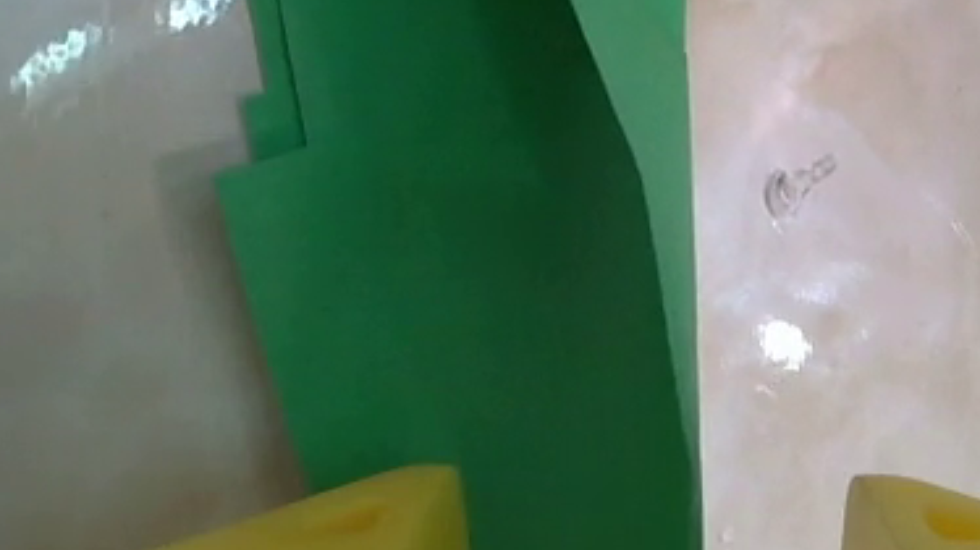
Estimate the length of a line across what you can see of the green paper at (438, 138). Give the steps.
True size: about 4.0 cm
Endpoints: (222, 195), (608, 95)
Size in pixels = sqrt((608 - 222)^2 + (195 - 95)^2) = 399 px
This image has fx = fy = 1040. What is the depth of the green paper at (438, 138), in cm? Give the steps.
Depth = focal length * true size / size in pixels = 1040 * 4.0 / 399 = 10.4 cm
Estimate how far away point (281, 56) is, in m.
0.095
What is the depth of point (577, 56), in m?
0.110
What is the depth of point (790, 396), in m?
0.137
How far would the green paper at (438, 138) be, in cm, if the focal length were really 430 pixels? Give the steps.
Depth = focal length * true size / size in pixels = 430 * 4.0 / 399 = 4.3 cm
